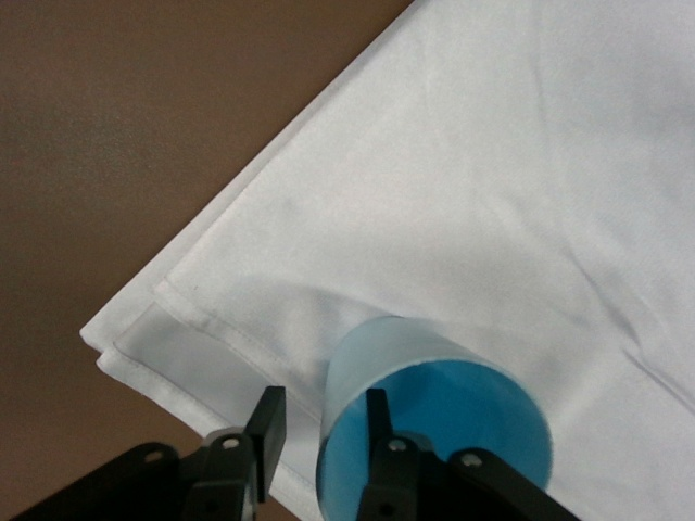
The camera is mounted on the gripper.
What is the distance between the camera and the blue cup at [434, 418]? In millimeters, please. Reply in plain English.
It's 197 millimeters away.

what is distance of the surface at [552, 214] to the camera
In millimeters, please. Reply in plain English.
Roughly 213 millimeters from the viewpoint.

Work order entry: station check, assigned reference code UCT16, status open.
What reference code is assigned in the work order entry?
UCT16

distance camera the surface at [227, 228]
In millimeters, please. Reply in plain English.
That's 192 millimeters.

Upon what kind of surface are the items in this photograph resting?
The items are resting on a plain, smooth brown surface.

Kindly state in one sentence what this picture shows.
The picture shows a black gripper at a blue cup-like object, with a folded white cloth on a brown surface.

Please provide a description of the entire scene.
A folded white cloth with stitched hems lies on a plain brown surface. A cylindrical, cup-like object with a pale exterior and a bright blue interior is at the lower part of the view, with one black gripper finger beside it and another extending over its opening.

